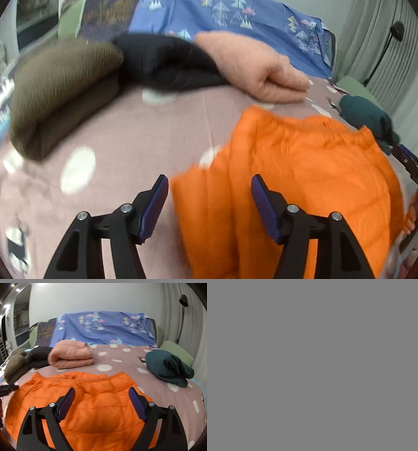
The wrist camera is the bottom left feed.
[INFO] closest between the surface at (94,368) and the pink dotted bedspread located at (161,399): pink dotted bedspread located at (161,399)
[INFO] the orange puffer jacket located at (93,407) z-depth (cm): 15.0
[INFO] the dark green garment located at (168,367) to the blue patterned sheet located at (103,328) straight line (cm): 88.2
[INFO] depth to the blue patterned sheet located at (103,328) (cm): 92.2
